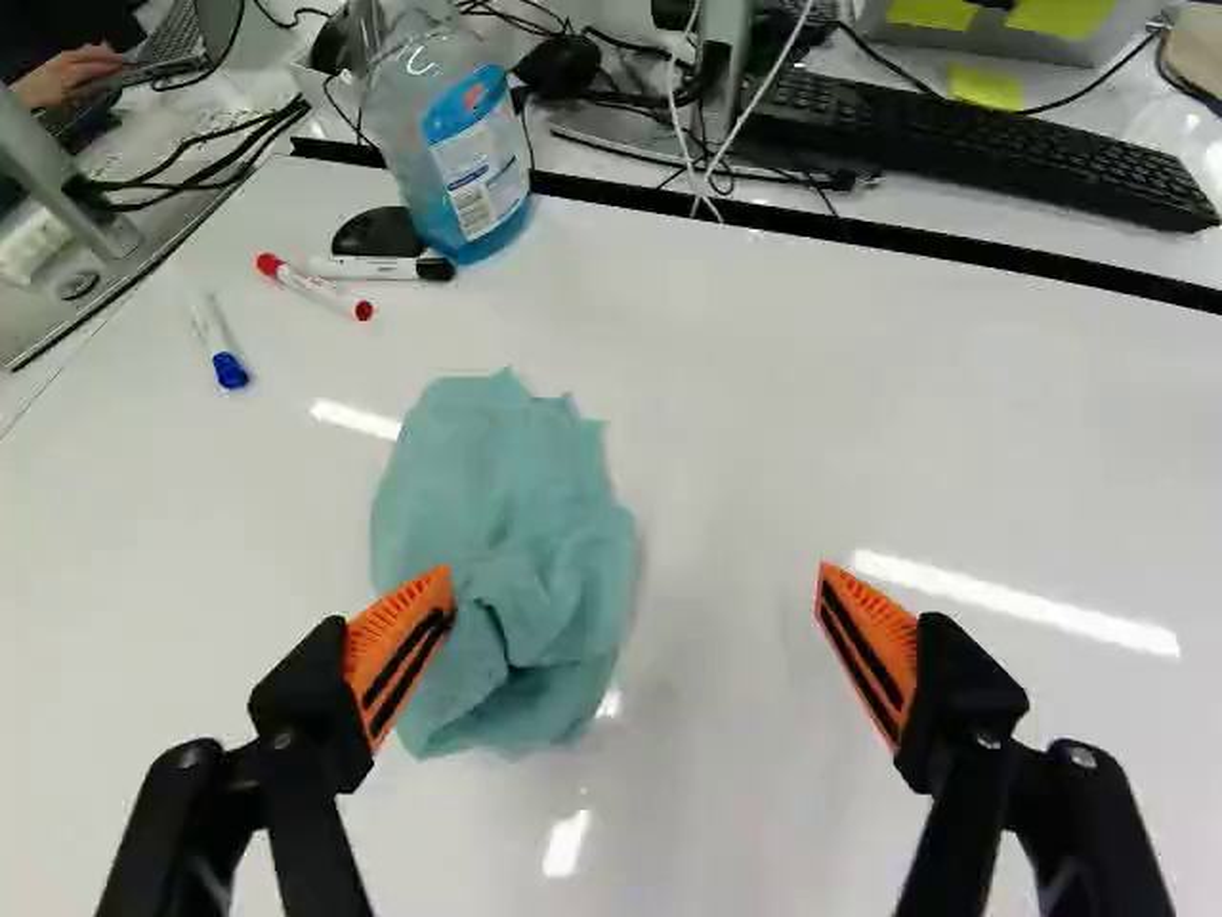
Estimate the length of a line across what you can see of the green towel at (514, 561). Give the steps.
True span ≈ 14.1 cm
Edge pixels: (375, 582), (634, 544)
Span in the image = √((634 - 375)² + (582 - 544)²) = 262 px
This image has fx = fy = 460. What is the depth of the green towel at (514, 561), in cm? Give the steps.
Depth = focal length × true span / span in the image = 460 × 14.1 / 262 = 24.8 cm
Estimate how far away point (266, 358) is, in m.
0.348
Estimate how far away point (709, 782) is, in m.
0.218
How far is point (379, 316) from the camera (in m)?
0.366
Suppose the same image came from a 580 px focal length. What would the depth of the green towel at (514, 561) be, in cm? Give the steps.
Depth = focal length × true span / span in the image = 580 × 14.1 / 262 = 31.2 cm
